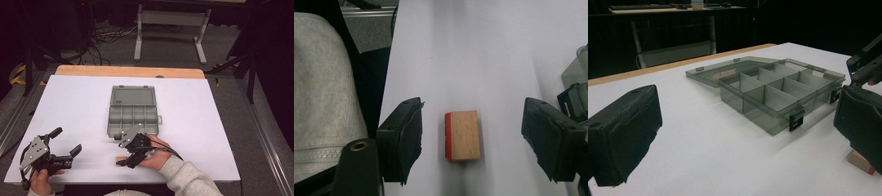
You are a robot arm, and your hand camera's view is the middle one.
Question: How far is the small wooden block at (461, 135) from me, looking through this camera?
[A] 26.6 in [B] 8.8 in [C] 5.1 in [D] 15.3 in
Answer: [C] 5.1 in

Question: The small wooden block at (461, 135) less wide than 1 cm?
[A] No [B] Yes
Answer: [A] No

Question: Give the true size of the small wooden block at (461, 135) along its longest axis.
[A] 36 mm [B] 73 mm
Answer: [A] 36 mm

